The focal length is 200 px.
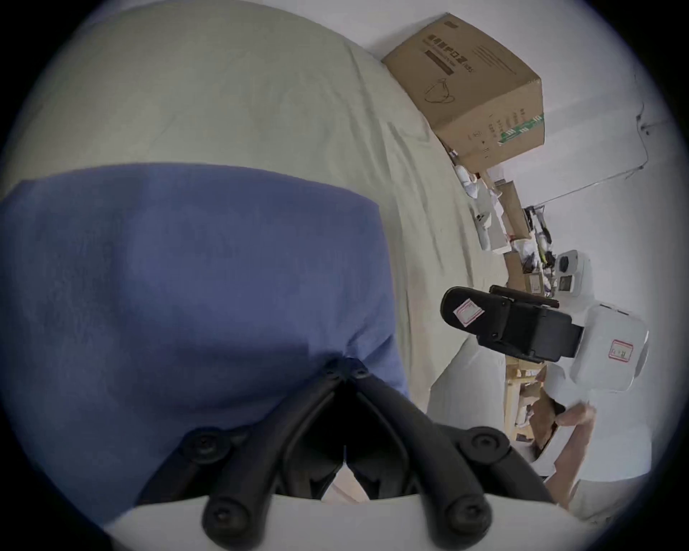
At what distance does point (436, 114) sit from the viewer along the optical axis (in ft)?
1.768

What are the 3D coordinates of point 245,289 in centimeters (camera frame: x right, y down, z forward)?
(-4.7, 0.6, 9.0)

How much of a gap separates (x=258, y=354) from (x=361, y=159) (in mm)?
206

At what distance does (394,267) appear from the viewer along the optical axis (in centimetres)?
18.6

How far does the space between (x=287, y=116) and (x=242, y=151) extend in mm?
73

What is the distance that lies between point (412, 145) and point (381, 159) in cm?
16.6

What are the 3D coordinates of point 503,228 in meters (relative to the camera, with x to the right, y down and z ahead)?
(0.638, -0.192, 0.647)

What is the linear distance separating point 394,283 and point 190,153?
0.192 meters

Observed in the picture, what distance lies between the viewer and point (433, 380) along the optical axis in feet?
0.645

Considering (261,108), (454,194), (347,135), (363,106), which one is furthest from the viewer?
(454,194)

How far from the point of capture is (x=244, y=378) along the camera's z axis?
0.087 metres

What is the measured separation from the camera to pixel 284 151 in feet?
0.453

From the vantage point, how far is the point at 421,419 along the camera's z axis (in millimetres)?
56

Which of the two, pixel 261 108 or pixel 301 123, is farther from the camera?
pixel 301 123

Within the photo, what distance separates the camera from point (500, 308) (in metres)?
0.125

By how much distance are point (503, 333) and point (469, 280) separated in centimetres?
23.4

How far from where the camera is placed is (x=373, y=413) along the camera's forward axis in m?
0.066

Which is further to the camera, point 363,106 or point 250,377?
point 363,106

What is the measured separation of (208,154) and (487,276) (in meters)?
0.582

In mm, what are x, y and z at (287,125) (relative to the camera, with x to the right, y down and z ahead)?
(-52, -136, 146)

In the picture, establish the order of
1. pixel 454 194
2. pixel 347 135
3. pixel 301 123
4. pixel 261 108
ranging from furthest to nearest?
pixel 454 194 > pixel 347 135 > pixel 301 123 > pixel 261 108

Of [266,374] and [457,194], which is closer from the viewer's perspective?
[266,374]

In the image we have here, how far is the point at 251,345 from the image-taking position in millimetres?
91
